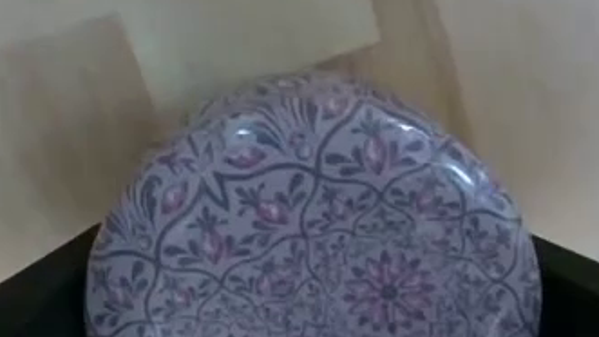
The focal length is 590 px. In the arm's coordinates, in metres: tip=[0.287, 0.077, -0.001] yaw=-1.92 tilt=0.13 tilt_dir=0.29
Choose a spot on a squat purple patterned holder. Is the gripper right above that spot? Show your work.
Squat purple patterned holder: at (315, 294)
Spot straight below the gripper: (309, 256)
Error right in the picture ≈ 0.000 m
Error up in the picture ≈ 0.008 m, after correcting for the viewing angle (in raw pixels, the point is below the landing spot)
Picture right, in the arm's axes = (cos(yaw), sin(yaw)) = (cos(-1.92), sin(-1.92)) = (-0.342, -0.940)
Picture up, in the arm's axes = (-sin(yaw), cos(yaw)) = (0.940, -0.342)
Move = error right * picture right + error up * picture up = 0.000 * (-0.342, -0.940) + 0.008 * (0.940, -0.342) = (0.008, -0.003) m
Goal = tip + move = (0.287, 0.077) + (0.008, -0.003) = (0.295, 0.074) m
Length of the move = sqrt(0.008^2 + (-0.003)^2) = 0.009 m
Lined up (within 0.02 m)? 0.009 < 0.02, so yes
